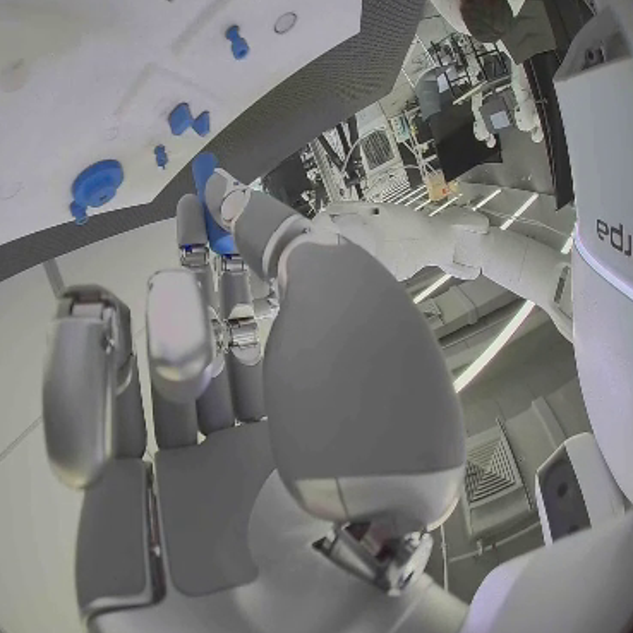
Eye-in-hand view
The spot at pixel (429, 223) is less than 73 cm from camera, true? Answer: Yep
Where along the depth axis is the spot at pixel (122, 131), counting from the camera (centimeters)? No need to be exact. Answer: Approximately 13 cm.
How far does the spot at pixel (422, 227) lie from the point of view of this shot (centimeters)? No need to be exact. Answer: Around 38 cm.
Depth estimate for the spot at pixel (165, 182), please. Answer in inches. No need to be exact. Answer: The spot at pixel (165, 182) sits about 11 in away.
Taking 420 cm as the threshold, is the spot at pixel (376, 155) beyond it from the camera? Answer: Nope
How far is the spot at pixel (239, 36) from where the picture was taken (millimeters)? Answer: About 111 mm from the camera.
